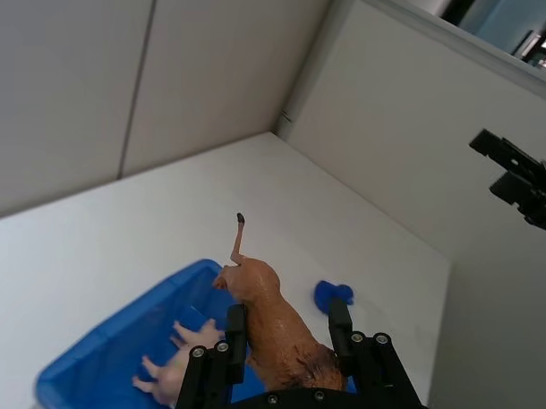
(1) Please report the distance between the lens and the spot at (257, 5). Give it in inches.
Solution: 20.4 in or so.
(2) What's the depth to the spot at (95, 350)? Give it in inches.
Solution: Estimated at 9.9 in.
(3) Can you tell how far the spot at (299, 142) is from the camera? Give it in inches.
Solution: Somewhere near 31.6 in.
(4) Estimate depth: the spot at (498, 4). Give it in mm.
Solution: It's roughly 1877 mm from the lens.
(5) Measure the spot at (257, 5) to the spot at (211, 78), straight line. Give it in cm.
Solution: I'd say 12.6 cm.
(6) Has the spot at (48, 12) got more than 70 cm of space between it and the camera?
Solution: no
